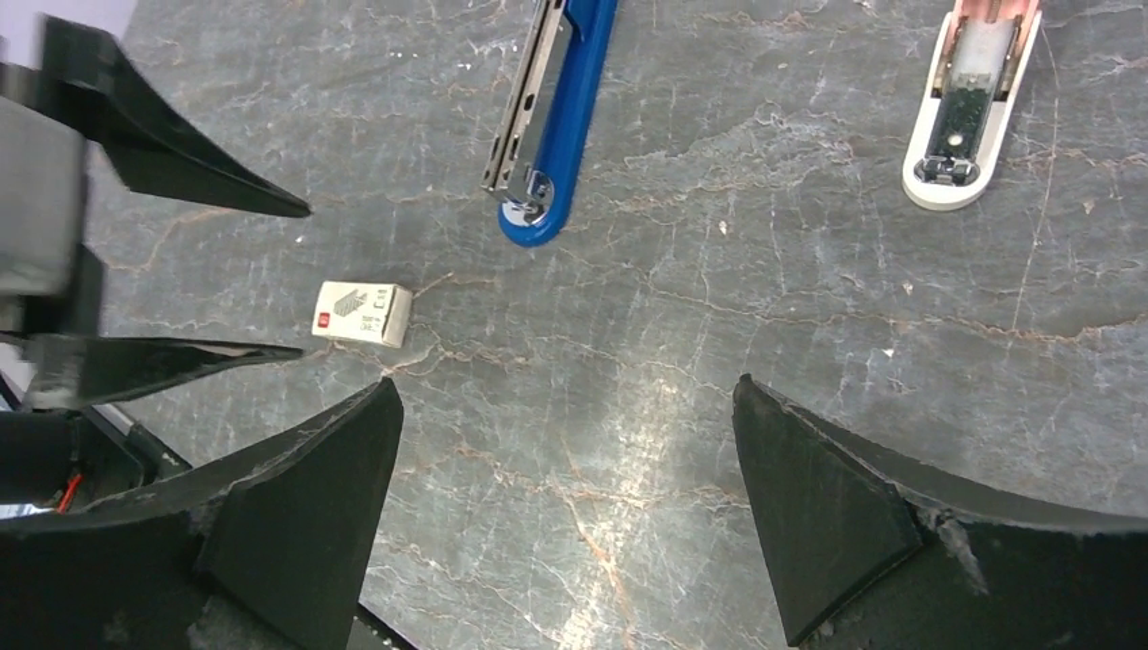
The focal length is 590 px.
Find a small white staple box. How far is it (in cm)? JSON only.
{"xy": [360, 308], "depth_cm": 30.9}
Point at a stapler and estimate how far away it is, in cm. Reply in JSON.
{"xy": [986, 39], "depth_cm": 19.4}
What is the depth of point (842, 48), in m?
0.237
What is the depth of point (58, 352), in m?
0.172
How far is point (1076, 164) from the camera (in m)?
0.193
